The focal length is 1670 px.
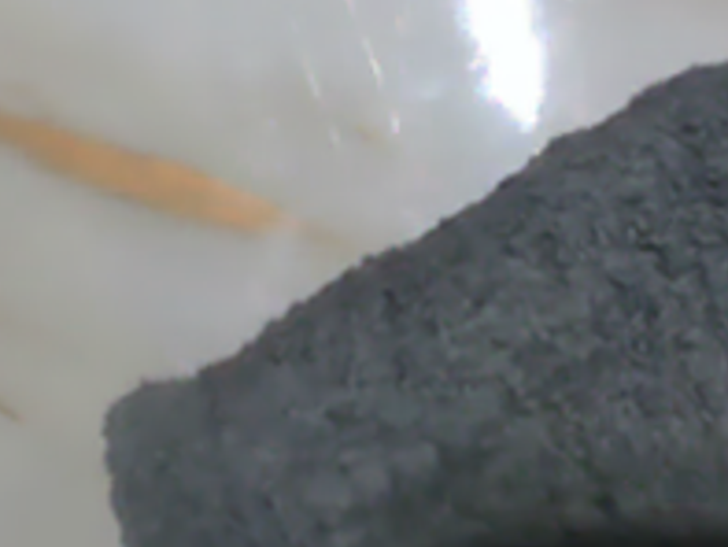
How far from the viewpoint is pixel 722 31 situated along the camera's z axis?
0.758ft

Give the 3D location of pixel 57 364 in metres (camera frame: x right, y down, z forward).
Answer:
(-0.043, 0.013, 0.236)

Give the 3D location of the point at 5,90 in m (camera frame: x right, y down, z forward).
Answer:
(-0.050, -0.025, 0.237)

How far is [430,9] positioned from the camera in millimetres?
234

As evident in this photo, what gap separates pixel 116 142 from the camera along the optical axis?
0.774ft

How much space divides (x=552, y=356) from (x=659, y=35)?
6.2 centimetres

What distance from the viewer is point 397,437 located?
19.1 centimetres

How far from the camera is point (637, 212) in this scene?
19.3cm

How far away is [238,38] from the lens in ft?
0.77

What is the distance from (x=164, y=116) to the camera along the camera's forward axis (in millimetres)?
236

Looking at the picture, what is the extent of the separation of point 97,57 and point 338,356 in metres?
0.07

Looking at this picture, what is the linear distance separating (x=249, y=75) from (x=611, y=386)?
0.246 feet

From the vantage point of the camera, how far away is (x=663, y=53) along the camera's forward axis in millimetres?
231

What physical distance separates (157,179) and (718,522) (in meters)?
0.09

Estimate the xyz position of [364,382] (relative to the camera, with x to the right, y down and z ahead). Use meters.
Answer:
(0.000, 0.013, 0.192)

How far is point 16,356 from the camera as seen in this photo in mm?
236

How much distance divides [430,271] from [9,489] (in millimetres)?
77
